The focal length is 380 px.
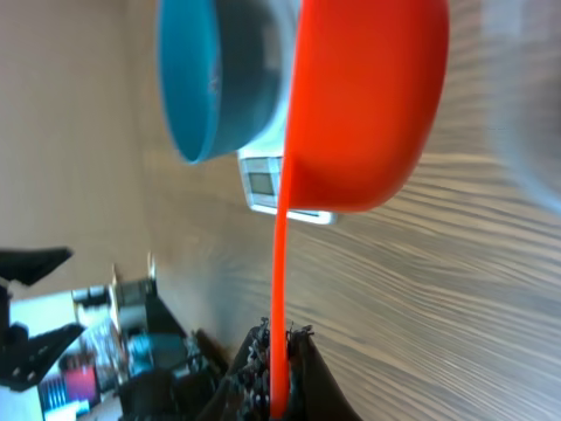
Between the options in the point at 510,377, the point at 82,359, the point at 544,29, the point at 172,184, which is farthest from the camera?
the point at 82,359

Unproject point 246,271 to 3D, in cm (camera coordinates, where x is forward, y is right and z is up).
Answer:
(53.9, -4.8, -8.7)

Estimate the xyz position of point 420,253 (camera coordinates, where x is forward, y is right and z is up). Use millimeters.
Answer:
(264, 98, -30)

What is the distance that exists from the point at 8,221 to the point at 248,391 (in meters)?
1.07

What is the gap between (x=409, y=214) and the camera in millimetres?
267

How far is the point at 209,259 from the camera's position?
675 mm

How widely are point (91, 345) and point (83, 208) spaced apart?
3.00m

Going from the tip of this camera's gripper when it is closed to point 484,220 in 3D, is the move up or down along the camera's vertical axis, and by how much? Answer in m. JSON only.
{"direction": "up", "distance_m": 0.029}

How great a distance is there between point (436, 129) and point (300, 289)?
236 millimetres

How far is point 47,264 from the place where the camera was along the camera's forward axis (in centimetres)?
43.7

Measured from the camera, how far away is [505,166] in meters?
0.20

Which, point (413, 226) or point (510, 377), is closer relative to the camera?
point (510, 377)

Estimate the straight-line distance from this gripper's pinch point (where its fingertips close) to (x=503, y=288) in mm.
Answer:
174

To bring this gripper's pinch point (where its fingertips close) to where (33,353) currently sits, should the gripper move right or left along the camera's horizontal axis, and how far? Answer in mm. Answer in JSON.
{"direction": "left", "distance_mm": 242}

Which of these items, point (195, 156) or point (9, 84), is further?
point (9, 84)

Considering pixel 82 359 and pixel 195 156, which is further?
pixel 82 359

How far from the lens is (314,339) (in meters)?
0.40

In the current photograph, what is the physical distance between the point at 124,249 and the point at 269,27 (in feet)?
3.05

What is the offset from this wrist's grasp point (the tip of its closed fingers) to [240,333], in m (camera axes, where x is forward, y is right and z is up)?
(0.494, -0.064, -0.157)

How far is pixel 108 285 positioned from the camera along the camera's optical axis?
1.07m

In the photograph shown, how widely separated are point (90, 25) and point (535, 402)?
1111 millimetres

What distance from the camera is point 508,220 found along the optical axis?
206 millimetres

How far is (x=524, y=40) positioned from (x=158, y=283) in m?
1.10

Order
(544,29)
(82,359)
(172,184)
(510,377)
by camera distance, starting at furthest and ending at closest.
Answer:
(82,359) > (172,184) > (510,377) > (544,29)

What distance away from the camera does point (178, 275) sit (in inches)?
35.19

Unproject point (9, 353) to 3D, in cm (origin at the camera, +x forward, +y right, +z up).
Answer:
(35.7, -25.3, -13.4)

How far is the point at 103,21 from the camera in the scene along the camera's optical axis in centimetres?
95.5
